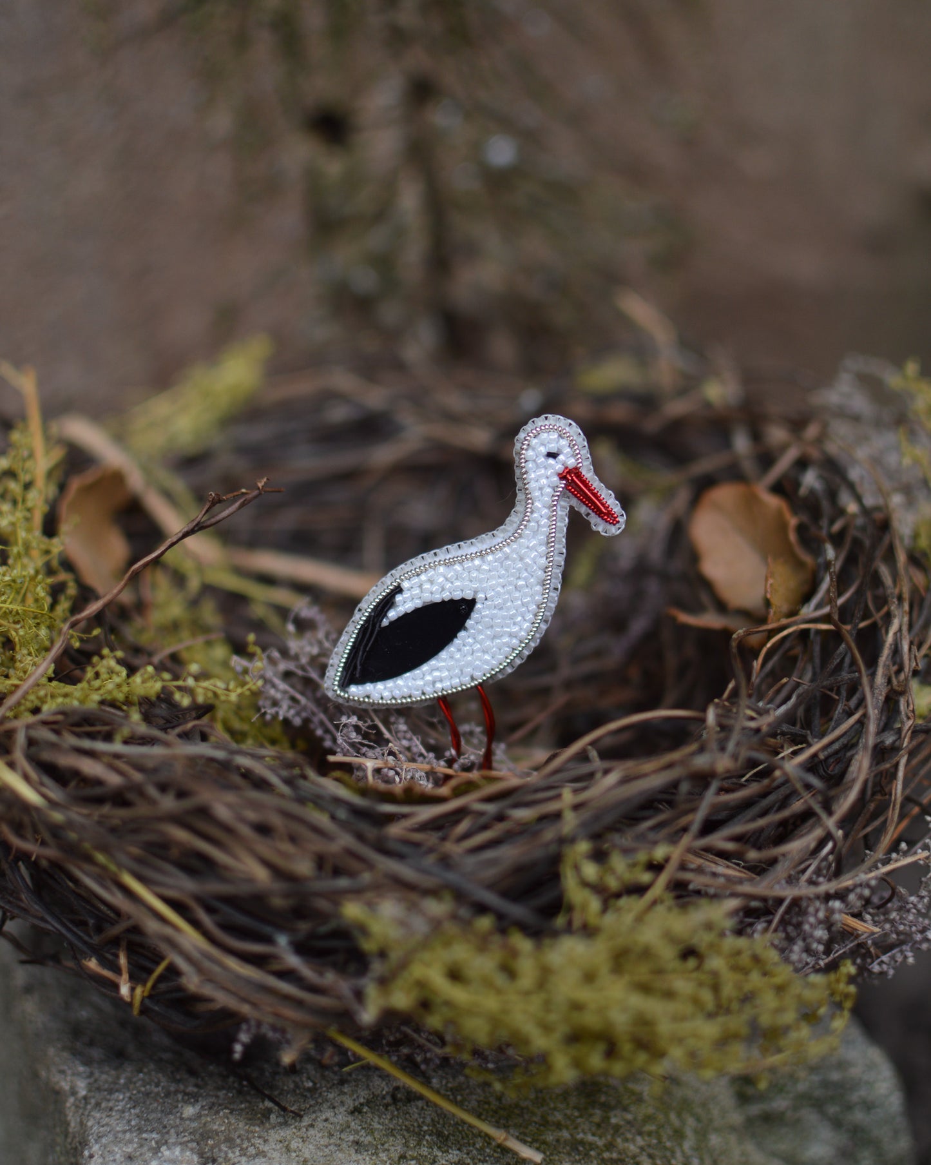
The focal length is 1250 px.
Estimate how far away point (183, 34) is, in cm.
33.7
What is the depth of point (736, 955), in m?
0.184
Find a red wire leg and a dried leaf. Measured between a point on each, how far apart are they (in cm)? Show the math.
Red wire leg: pixel (488, 726), depth ≈ 22.6 cm
Dried leaf: pixel (750, 550), depth ≈ 26.2 cm
Gap across the image ≈ 6.5 cm
Depth gap = 26.2 − 22.6 = 3.6 cm
Total distance = √(gap across the image² + depth gap²) = √(6.5² + 3.6²) = 7.4 cm
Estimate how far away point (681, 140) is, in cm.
38.7
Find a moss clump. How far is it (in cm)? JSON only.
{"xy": [603, 984], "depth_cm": 17.1}
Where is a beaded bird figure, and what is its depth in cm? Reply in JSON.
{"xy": [474, 590], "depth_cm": 22.2}
